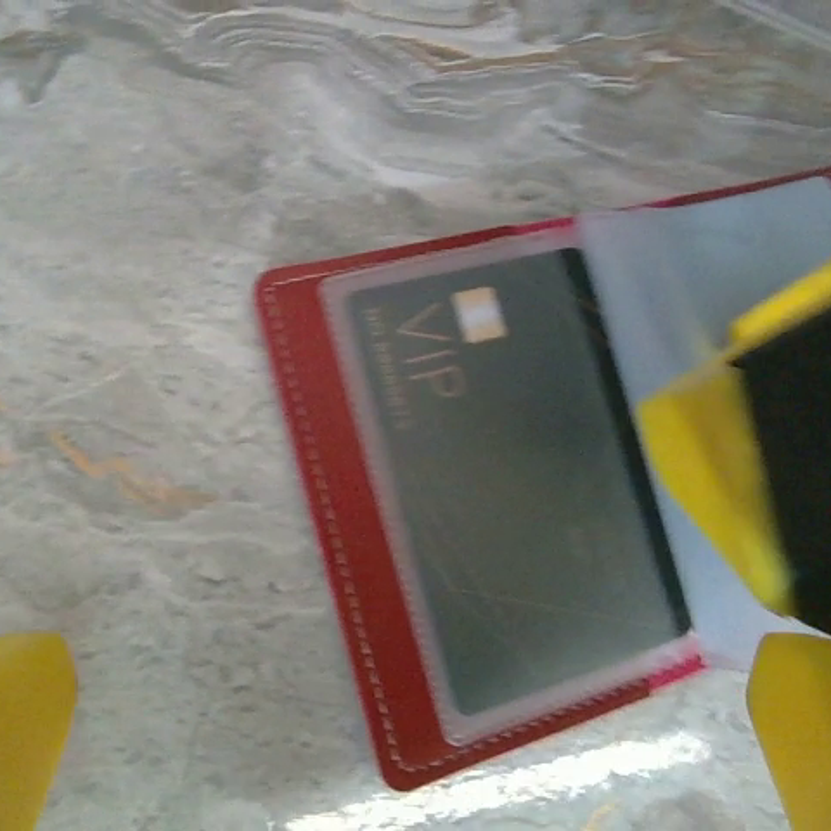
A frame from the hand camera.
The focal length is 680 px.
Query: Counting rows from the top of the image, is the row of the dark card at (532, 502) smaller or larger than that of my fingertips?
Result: smaller
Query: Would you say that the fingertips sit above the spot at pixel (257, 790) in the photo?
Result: yes
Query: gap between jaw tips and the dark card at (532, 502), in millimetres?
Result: approx 54mm
